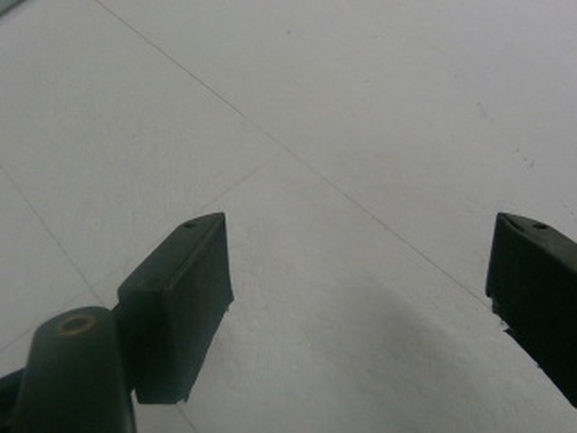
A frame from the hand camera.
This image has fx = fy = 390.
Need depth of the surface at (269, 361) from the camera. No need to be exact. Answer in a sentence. Its depth is about 13cm.
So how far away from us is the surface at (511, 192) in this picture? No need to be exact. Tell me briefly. Depth: 16cm.
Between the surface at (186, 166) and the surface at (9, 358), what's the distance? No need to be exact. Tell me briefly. 9cm
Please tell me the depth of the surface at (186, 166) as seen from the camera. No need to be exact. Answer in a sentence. The depth is 17cm.
